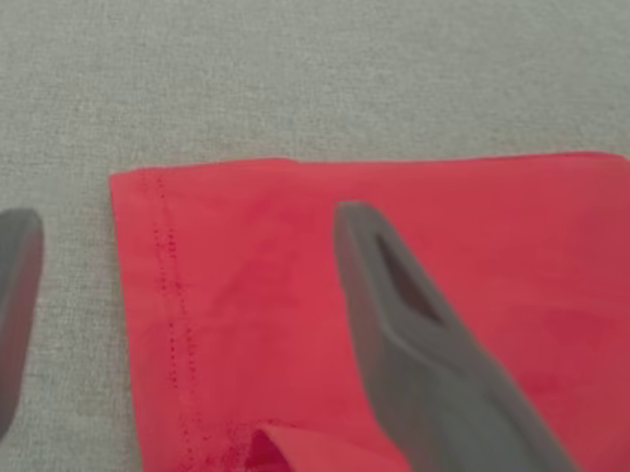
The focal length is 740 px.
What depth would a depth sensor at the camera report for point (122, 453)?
approximately 7.5 inches
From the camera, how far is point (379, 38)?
approximately 13.3 inches
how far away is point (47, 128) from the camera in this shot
approximately 10.1 inches
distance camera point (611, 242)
approximately 10.3 inches
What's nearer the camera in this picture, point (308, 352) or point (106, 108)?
point (308, 352)
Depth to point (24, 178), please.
approximately 9.4 inches
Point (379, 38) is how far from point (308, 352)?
approximately 7.0 inches
